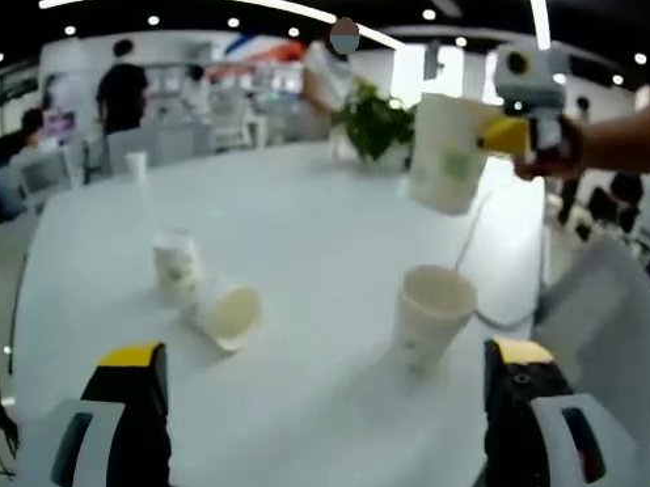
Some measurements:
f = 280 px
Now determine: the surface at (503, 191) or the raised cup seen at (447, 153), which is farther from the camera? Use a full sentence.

As for the surface at (503, 191) and the raised cup seen at (447, 153), the farther away is the surface at (503, 191).

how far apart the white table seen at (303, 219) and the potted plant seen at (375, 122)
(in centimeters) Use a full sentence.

The white table seen at (303, 219) and the potted plant seen at (375, 122) sit about 44.5 centimetres from each other.

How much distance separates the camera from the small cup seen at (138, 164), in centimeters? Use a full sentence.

The distance from the camera to the small cup seen at (138, 164) is 72.6 centimetres.

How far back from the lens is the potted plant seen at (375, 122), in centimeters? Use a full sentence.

The potted plant seen at (375, 122) appears at a camera distance of 79.6 centimetres.

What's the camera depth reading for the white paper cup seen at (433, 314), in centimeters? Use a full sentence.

The range from the camera to the white paper cup seen at (433, 314) is 20.0 centimetres.

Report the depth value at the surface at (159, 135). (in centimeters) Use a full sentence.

Looking through the camera, the surface at (159, 135) is about 89.5 centimetres away.

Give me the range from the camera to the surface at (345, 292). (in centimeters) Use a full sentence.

The distance from the camera to the surface at (345, 292) is 37.2 centimetres.

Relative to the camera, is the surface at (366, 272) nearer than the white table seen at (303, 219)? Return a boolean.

True

